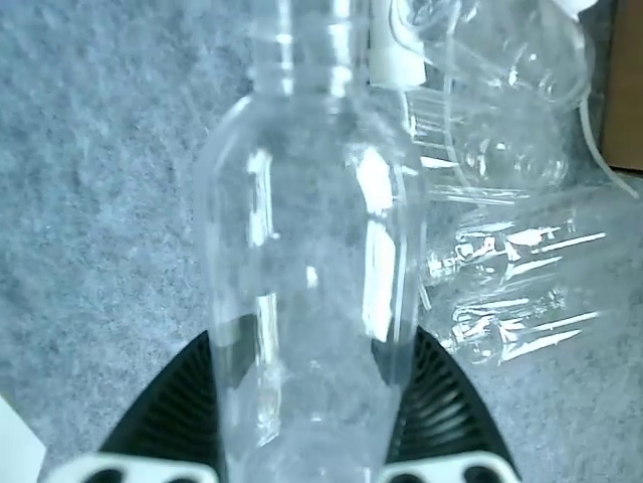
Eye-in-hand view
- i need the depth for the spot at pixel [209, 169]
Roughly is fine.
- The z-distance from the camera to the spot at pixel [209, 169] is 0.17 metres.
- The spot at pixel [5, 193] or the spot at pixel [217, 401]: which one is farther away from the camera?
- Of the spot at pixel [5, 193] and the spot at pixel [217, 401], the more distant from the viewpoint is the spot at pixel [5, 193].
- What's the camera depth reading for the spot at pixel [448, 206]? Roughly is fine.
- The depth of the spot at pixel [448, 206] is 0.23 metres.
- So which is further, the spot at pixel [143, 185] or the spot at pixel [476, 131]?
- Seen from the camera, of the spot at pixel [143, 185] and the spot at pixel [476, 131] the further one is the spot at pixel [476, 131].
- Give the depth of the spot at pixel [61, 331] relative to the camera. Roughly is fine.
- The spot at pixel [61, 331] appears at a camera distance of 0.18 metres.
